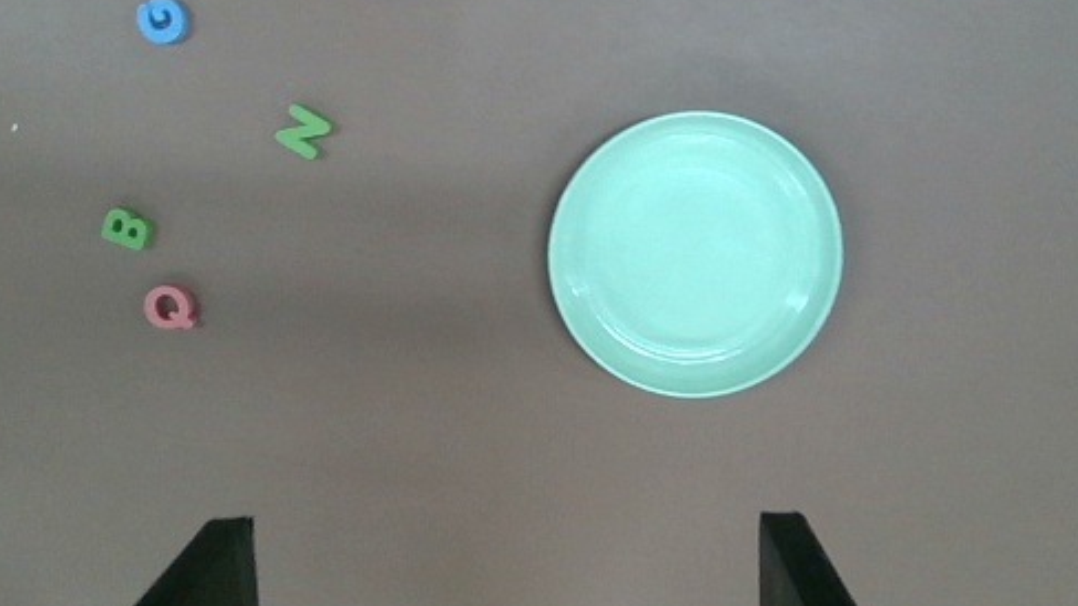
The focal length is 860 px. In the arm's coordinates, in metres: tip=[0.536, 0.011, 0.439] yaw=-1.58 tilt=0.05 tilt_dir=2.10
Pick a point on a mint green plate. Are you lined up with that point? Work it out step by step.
Mint green plate: at (694, 237)
Going straight down, the gripper lands at: (570, 216)
Offset right in the image ≈ 0.086 m
Offset up in the image ≈ -0.017 m
Image right, in the arm's axes = (cos(yaw), sin(yaw)) = (cos(-1.58), sin(-1.58)) = (-0.009, -1.000)
Image up, in the arm's axes = (-sin(yaw), cos(yaw)) = (1.000, -0.009)
Move = offset right × image right + offset up × image up = 0.086 × (-0.009, -1.000) + (-0.017) × (1.000, -0.009) = (-0.018, -0.086) m
Goal = tip + move = (0.536, 0.011) + (-0.018, -0.086) = (0.518, -0.075) m
Length of the move = √((-0.018)² + (-0.086)²) = 0.088 m
Lined up (within 0.02 m)? 0.088 ≥ 0.02, so no
